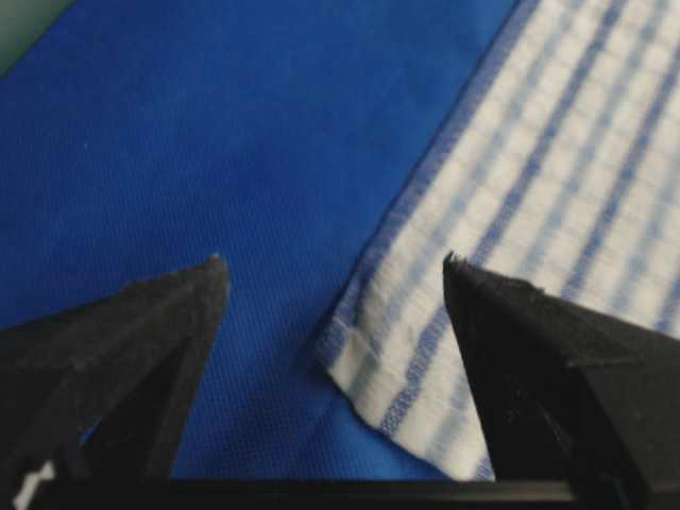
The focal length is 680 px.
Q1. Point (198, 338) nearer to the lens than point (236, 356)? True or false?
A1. true

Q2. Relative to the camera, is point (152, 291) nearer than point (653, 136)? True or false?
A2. true

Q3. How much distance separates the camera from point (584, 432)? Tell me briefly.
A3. About 89 millimetres.

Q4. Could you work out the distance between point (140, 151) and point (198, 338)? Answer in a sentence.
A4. It comes to 96 millimetres.

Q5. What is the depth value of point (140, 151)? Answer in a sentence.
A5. The camera is 221 millimetres from point (140, 151).

